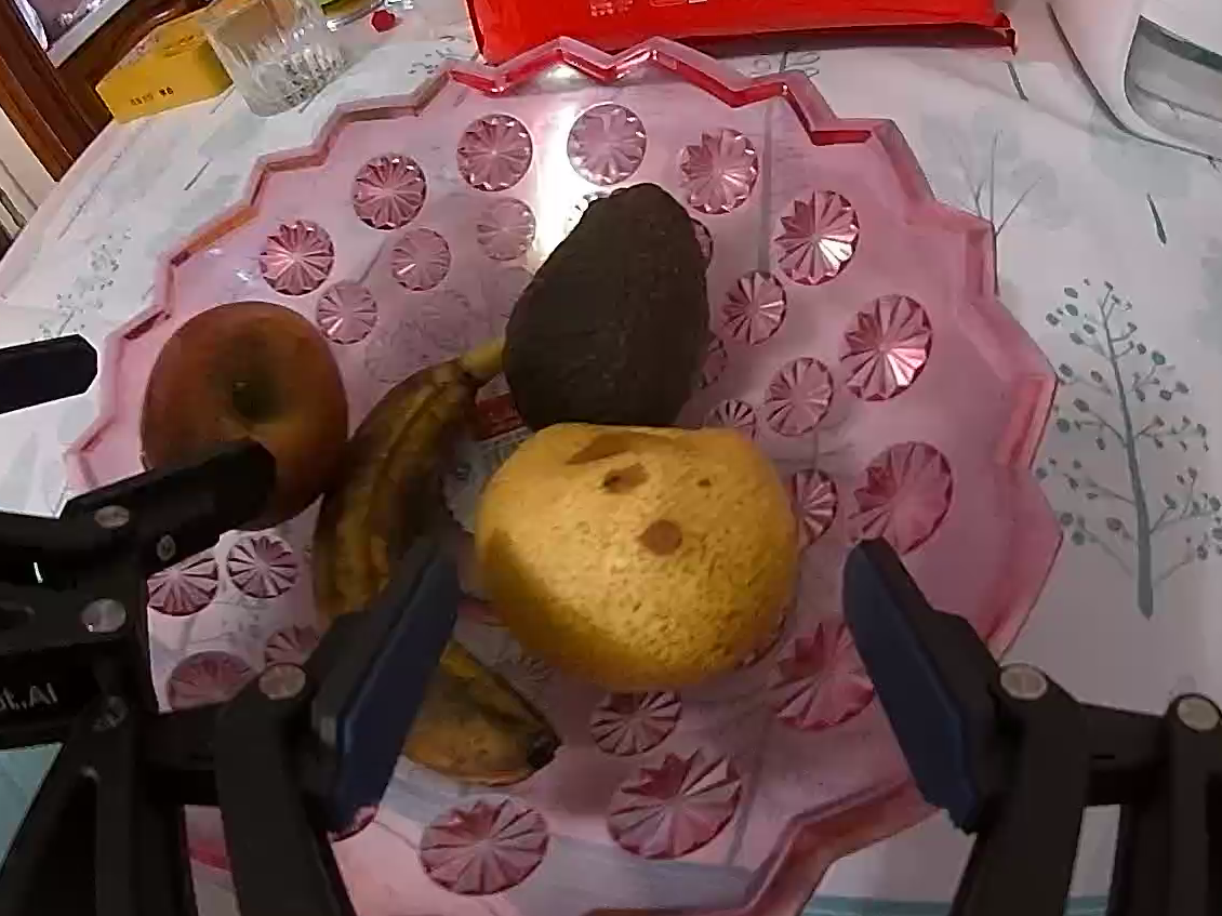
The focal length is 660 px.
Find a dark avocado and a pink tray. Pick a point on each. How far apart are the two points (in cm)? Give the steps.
Dark avocado: pixel (608, 328), depth ≈ 17.1 cm
Pink tray: pixel (680, 826), depth ≈ 10.5 cm
Gap across the image ≈ 10.0 cm
Depth gap = 17.1 - 10.5 = 6.6 cm
Distance = √(gap across the image² + depth gap²) = √(10.0² + 6.6²) = 12.0 cm
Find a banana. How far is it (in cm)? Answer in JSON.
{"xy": [476, 728], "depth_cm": 12.1}
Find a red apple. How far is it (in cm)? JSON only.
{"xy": [248, 367], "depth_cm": 15.0}
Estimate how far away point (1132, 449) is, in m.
0.181
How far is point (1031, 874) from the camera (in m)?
0.043
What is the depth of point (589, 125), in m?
0.225
